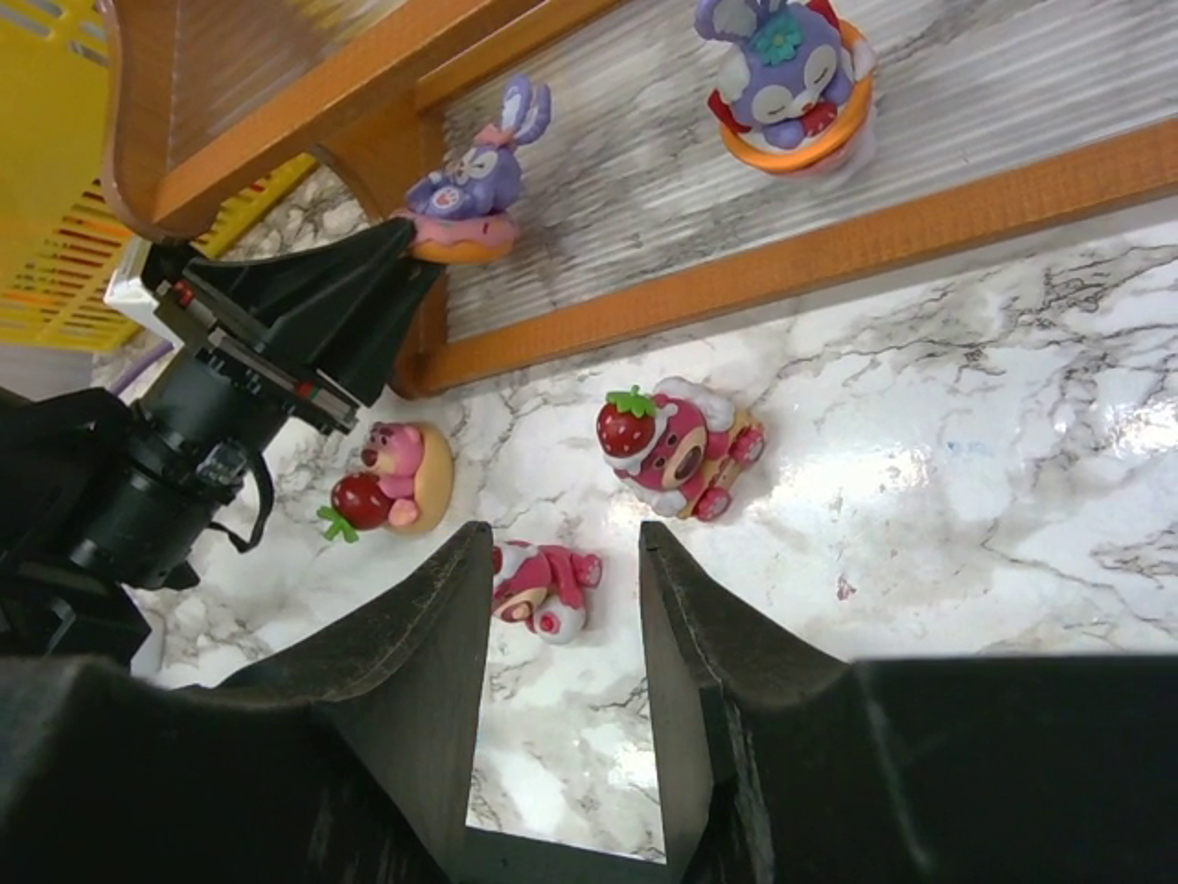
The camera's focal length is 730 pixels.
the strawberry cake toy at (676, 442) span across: 5.0 cm
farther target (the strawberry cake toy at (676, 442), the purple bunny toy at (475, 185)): the purple bunny toy
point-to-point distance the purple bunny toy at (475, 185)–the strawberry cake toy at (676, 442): 15.6 cm
